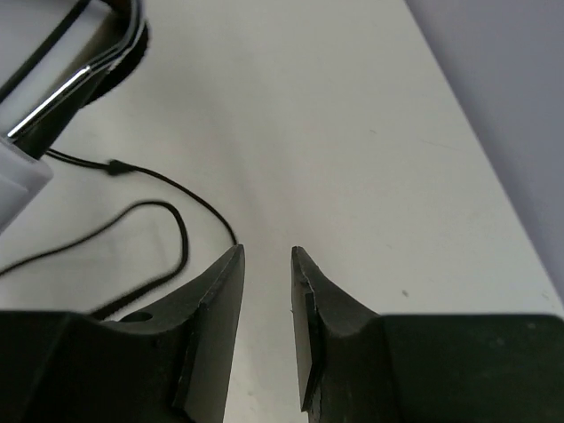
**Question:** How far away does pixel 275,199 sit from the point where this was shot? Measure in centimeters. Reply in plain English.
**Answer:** Measured from the camera, pixel 275,199 is 38.4 centimeters away.

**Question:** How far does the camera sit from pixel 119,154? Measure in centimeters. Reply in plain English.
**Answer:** The camera is separated from pixel 119,154 by 35.7 centimeters.

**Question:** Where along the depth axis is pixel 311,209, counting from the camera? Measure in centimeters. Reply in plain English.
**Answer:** From where the picture was taken, pixel 311,209 is about 39.1 centimeters away.

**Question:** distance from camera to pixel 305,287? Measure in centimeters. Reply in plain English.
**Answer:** The distance between the lens and pixel 305,287 is 10.0 centimeters.

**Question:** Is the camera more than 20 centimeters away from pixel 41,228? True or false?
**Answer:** true

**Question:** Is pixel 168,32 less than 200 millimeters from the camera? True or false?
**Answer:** false

